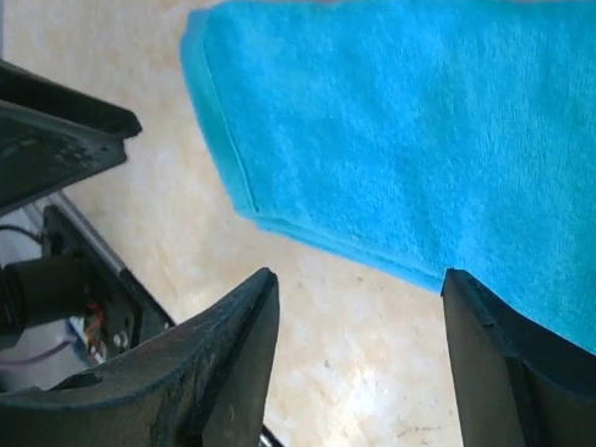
farther of the spot at x=327, y=421 and the spot at x=435, y=285:
the spot at x=327, y=421
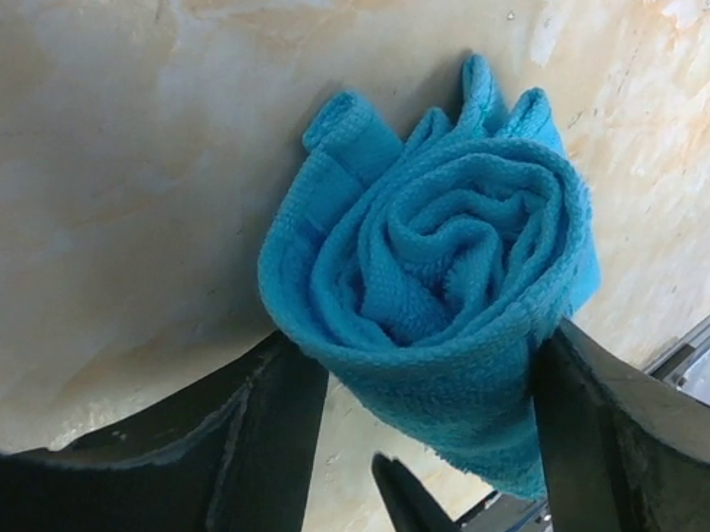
farther of the spot at x=603, y=405 and the spot at x=312, y=146:
the spot at x=312, y=146
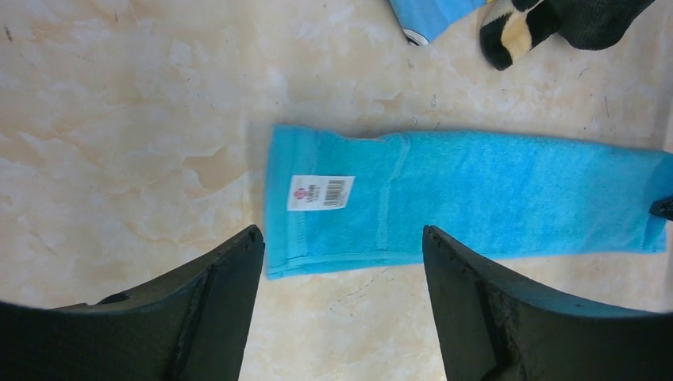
farther of the spot at x=349, y=135 and the spot at x=168, y=294:
the spot at x=349, y=135
